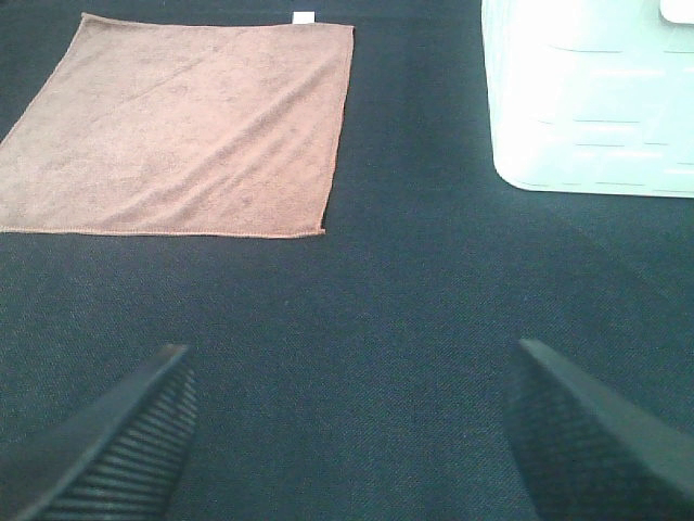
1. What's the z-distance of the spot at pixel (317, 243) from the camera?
0.442 m
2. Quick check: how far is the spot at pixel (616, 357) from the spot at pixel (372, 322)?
0.168 m
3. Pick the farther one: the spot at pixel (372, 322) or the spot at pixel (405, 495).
the spot at pixel (372, 322)
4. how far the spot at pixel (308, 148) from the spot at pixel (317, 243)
0.114 m
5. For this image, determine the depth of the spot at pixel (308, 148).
0.511 m
